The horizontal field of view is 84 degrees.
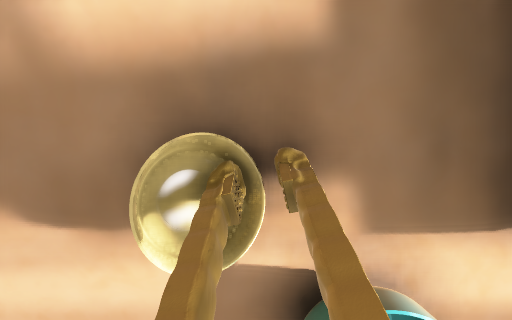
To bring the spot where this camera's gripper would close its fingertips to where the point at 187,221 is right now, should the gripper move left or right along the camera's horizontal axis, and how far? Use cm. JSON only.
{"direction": "left", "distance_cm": 4.4}

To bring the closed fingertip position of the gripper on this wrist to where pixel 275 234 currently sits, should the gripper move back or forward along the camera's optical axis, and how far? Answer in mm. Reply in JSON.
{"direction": "forward", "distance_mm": 30}

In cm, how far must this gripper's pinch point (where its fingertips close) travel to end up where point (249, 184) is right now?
0.9

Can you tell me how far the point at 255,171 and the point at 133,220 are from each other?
0.232 ft

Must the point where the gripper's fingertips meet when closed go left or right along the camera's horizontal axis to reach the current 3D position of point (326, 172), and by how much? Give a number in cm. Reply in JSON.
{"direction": "right", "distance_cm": 4.4}

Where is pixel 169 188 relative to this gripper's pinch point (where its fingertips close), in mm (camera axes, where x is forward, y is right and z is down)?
(-4, -53, 8)

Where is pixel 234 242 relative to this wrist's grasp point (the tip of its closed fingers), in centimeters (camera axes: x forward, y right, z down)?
(-0.3, -1.5, 4.0)

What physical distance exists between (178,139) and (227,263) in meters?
0.07

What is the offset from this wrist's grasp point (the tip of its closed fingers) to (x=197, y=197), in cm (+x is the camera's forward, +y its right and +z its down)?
(0.5, -3.9, 1.4)

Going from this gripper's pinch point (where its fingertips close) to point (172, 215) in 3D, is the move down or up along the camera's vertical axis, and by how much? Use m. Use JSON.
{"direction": "down", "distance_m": 0.024}

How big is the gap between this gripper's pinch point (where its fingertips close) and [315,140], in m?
0.04

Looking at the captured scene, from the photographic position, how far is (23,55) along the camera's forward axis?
163mm

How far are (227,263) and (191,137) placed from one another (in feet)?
0.23

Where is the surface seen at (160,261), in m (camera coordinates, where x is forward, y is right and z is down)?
(0.139, -0.046, 0.049)

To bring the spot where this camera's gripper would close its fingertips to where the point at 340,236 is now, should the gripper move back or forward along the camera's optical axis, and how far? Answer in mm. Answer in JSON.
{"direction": "back", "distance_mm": 82}

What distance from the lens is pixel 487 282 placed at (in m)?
0.22

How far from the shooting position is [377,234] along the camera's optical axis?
20.3 cm

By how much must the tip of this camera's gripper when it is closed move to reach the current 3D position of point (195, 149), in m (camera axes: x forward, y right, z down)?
(-0.004, -0.038, -0.015)

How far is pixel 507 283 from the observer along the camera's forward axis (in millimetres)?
218

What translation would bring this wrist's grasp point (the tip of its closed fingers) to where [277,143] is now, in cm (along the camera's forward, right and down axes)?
(0.8, 1.1, -2.0)
